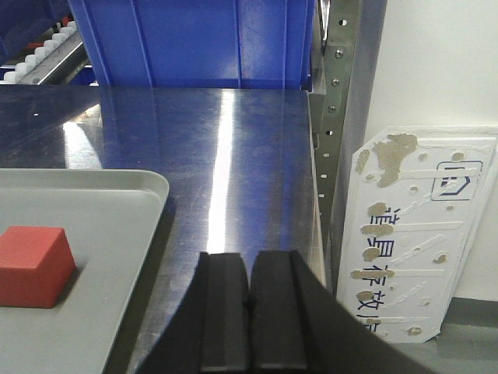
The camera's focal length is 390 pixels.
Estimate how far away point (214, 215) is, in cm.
32.3
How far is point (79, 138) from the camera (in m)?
0.447
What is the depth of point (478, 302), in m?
1.095
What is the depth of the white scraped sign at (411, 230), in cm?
94.6
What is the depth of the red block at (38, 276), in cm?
23.9
